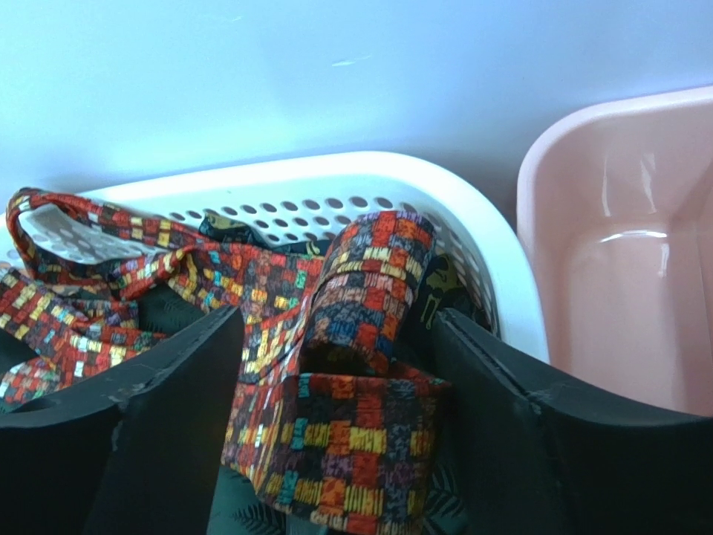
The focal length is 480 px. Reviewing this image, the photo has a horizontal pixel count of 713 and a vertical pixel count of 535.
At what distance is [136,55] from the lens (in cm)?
18.3

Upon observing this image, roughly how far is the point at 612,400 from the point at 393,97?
14.2 centimetres

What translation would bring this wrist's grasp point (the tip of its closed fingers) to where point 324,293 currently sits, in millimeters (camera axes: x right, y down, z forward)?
(-4, -8, 10)

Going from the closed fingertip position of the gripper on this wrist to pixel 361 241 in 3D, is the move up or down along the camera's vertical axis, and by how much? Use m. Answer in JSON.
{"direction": "up", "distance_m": 0.026}

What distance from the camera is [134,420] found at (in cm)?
7.3

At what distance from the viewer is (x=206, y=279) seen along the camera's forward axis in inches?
10.47

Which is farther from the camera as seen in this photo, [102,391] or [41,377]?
[41,377]

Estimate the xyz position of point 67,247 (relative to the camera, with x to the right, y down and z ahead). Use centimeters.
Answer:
(-18.3, -1.2, 29.4)

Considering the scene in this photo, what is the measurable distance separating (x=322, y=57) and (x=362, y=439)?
5.21 inches

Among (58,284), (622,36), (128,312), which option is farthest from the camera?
(58,284)

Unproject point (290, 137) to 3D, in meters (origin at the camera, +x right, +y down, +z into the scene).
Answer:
(-0.030, -0.059, 0.218)

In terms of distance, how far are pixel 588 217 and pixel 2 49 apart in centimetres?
25.9

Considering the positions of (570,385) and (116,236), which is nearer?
(570,385)

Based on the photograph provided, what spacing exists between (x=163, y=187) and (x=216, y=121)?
0.051m

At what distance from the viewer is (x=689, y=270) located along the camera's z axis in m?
0.200

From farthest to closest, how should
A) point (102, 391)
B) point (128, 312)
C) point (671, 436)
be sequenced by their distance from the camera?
1. point (128, 312)
2. point (102, 391)
3. point (671, 436)

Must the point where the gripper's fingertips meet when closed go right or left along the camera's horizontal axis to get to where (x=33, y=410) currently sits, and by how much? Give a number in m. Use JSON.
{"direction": "left", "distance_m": 0.042}

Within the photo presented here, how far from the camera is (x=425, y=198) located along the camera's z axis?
187 millimetres

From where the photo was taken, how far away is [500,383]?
0.088 meters

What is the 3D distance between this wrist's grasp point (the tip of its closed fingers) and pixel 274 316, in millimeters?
89

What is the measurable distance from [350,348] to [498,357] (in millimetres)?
55

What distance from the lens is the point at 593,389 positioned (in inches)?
3.39

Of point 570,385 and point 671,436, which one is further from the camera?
point 570,385

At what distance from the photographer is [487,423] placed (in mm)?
94

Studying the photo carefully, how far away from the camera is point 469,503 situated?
10.8 cm

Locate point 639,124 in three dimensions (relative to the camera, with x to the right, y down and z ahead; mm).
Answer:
(102, -52, 175)

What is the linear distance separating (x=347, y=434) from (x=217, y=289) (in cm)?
16.4
